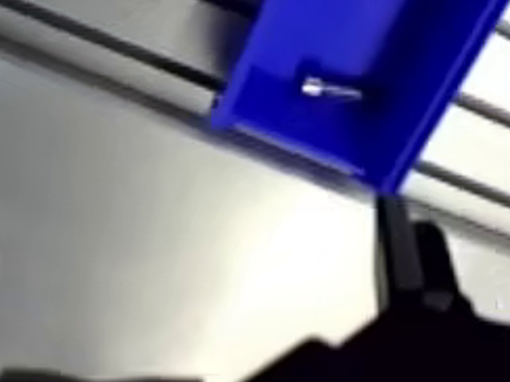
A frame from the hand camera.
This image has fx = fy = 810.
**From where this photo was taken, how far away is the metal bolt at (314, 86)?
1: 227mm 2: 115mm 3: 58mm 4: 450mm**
4: 450mm

